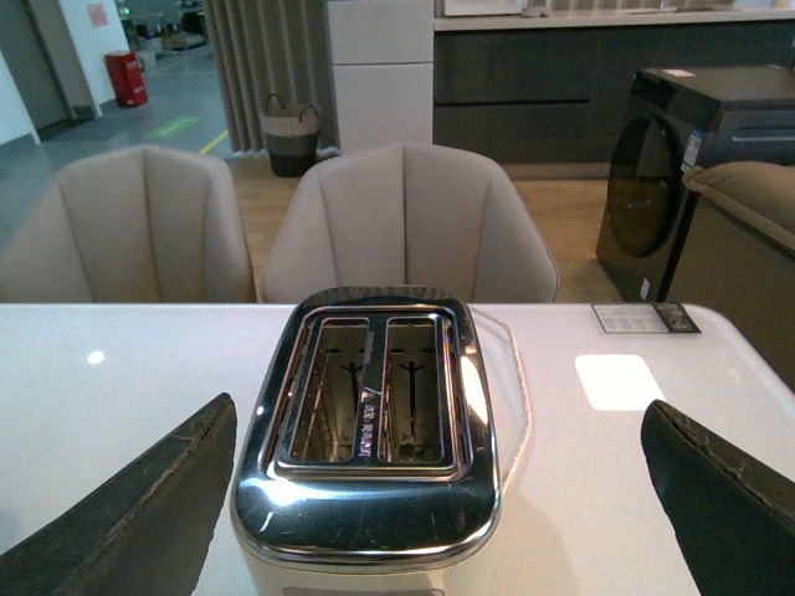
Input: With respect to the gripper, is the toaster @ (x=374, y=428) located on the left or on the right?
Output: left
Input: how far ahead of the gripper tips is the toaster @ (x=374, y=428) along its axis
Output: 14.9 centimeters
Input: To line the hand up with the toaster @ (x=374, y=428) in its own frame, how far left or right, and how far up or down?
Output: 2.3 centimeters left; 15.0 centimeters down
